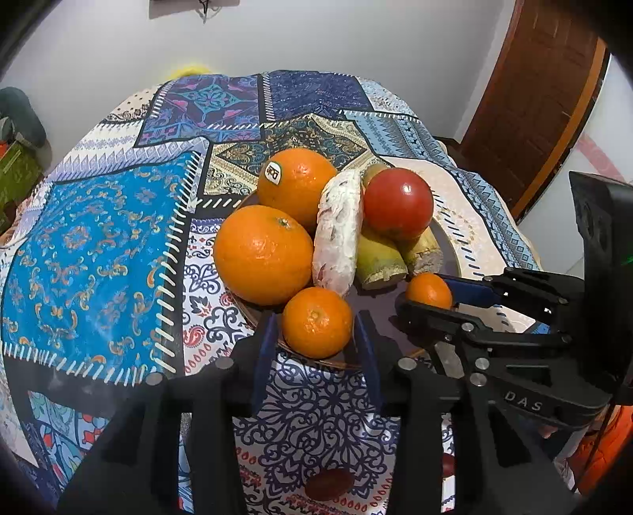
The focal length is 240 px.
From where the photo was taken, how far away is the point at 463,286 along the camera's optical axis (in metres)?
0.149

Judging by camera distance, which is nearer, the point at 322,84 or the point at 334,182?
the point at 334,182

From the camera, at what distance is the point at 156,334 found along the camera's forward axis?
4.91 inches

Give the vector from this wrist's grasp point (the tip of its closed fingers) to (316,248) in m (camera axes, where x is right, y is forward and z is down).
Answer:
(-0.001, 0.005, -0.039)

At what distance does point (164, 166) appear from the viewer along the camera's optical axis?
23.6cm

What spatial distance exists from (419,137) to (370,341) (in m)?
0.428

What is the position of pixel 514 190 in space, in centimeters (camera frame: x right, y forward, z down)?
(150.1, 135.3, -49.1)

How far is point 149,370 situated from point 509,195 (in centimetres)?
212.0

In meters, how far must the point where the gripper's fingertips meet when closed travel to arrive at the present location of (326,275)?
0.025

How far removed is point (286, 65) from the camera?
0.940 meters

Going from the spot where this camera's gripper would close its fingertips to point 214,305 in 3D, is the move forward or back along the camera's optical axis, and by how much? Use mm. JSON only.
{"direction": "forward", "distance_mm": 23}

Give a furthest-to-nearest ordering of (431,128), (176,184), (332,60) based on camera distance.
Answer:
1. (431,128)
2. (332,60)
3. (176,184)

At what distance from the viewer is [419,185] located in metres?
0.145

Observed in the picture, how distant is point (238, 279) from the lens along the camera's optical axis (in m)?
0.124

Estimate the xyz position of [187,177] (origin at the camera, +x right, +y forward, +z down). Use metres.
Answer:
(-0.138, 0.222, -0.082)

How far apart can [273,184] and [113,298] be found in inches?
6.12

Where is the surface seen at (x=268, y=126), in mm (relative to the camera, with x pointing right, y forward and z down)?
(-77, 334, -199)

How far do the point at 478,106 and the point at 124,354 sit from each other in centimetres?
235.1

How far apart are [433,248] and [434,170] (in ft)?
0.647

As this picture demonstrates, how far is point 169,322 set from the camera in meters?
0.132

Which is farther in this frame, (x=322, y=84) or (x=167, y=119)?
(x=322, y=84)

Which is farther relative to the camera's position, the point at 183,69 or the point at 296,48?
the point at 296,48

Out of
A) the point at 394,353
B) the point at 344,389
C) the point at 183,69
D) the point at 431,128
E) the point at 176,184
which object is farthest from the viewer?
the point at 431,128

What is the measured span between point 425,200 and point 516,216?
4.231 ft

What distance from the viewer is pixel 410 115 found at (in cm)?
41.8

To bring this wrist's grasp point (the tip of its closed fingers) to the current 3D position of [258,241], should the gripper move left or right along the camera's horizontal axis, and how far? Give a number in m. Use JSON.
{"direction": "left", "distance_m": 0.031}

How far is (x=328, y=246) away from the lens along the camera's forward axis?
0.131m
